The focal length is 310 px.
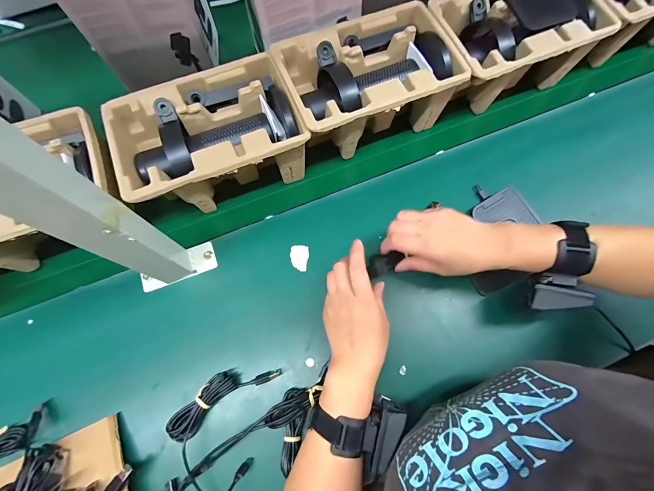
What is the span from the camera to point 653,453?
6.95 inches

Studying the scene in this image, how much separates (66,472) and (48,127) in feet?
1.305

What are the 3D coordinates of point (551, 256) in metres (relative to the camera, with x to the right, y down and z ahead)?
(0.231, 0.011, 0.321)

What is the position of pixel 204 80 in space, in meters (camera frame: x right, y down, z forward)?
(-0.157, -0.211, 0.407)

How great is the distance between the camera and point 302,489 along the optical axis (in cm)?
29.1

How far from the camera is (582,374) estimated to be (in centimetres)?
25.5

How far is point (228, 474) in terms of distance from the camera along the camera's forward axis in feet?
1.168

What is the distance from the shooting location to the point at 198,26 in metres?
0.458

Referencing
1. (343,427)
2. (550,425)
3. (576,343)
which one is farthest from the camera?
(576,343)

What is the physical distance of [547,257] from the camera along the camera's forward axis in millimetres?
321

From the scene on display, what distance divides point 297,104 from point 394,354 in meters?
0.331

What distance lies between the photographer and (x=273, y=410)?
13.17 inches

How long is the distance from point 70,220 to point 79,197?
0.019 m

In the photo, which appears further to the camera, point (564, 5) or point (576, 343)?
point (564, 5)

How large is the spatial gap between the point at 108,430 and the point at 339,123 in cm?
44.5

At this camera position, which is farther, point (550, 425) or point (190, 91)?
point (190, 91)

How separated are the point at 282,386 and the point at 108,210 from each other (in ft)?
0.872

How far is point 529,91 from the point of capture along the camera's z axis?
0.544 meters

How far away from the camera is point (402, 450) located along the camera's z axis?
26.9cm

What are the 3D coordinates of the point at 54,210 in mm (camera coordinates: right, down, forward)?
(-192, -24, 223)

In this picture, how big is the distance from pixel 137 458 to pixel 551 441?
0.418m

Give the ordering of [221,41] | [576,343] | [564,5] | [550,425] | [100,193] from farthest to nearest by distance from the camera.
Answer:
[221,41]
[564,5]
[576,343]
[100,193]
[550,425]

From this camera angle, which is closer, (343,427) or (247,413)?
(343,427)
